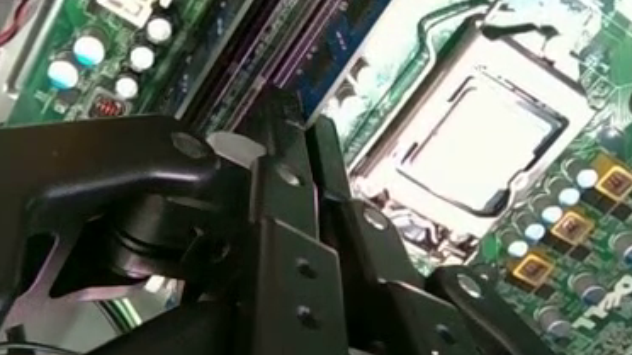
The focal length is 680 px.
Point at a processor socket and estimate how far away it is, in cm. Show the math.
Position in the image: (491, 116)
Endpoints: (418, 212), (537, 57)
Apparent size = √((537 - 418)² + (212 - 57)²) = 195 px
Real size ≈ 5.5 cm
Distance from the camera = focal length · real size / apparent size = 680 · 5.5 / 195 = 19.2 cm
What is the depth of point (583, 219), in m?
0.203
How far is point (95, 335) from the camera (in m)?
0.240
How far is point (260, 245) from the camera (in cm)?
9.7
